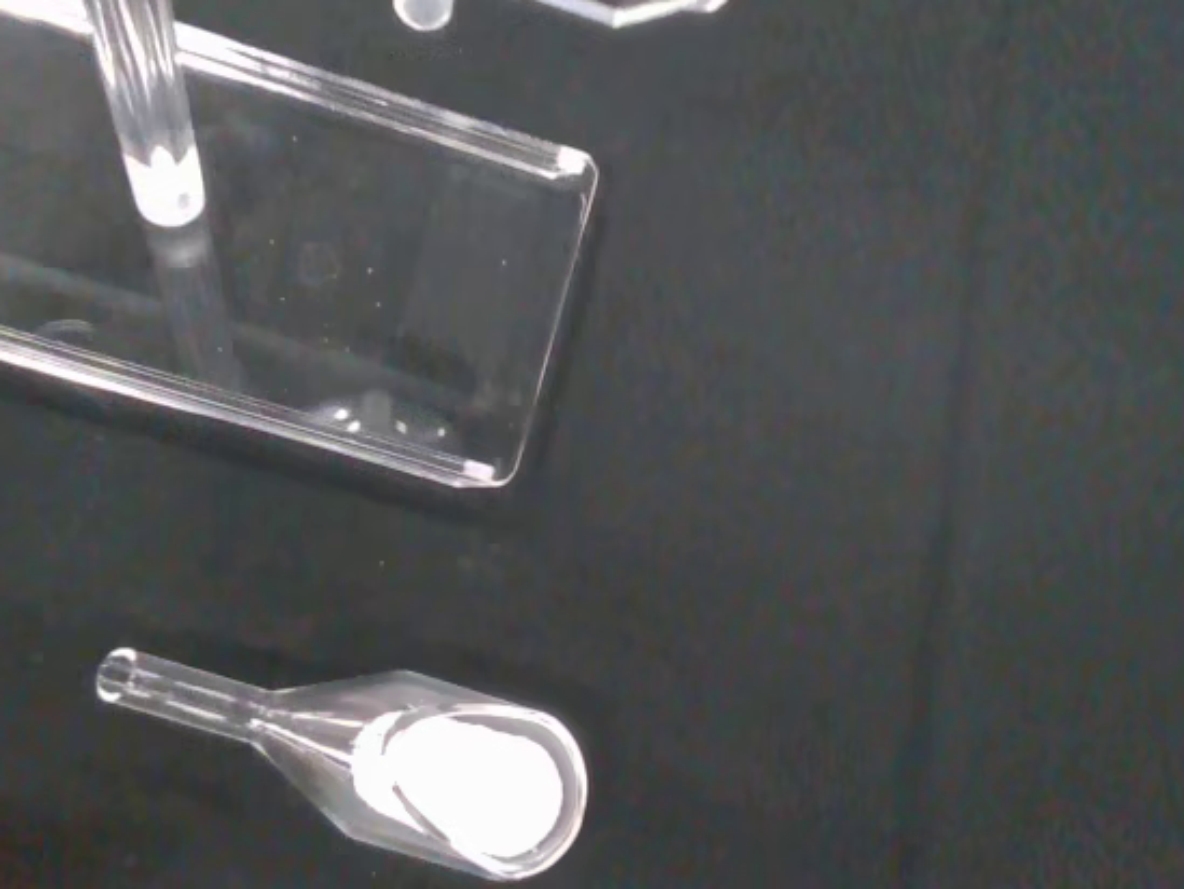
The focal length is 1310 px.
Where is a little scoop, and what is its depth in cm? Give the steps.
Pixel: (438, 771)
Endpoints: (101, 669), (583, 816)
Size in the image = √((583 - 101)² + (816 - 669)²) = 504 px
True size ≈ 10.9 cm
Distance = focal length × true size / size in the image = 1310 × 10.9 / 504 = 28.3 cm
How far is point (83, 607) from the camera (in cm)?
29.2
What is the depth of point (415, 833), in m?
0.28
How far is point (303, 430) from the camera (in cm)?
31.5
